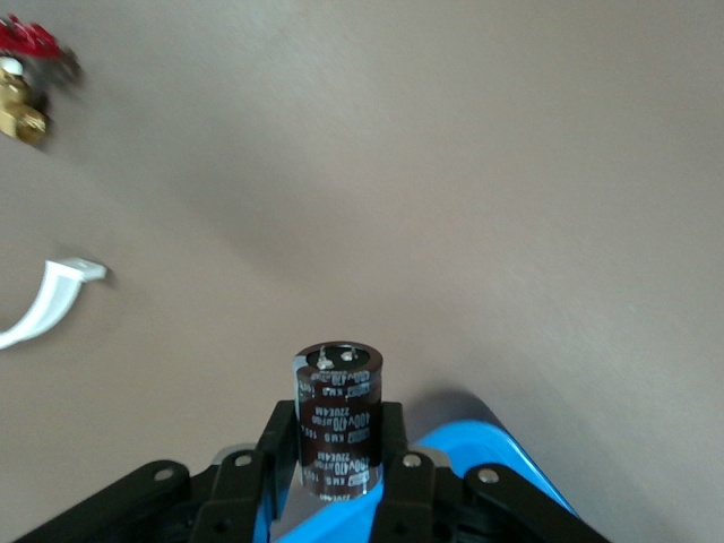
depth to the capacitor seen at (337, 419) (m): 0.142
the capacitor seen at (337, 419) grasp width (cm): 2.8
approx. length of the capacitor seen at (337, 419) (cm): 5.4
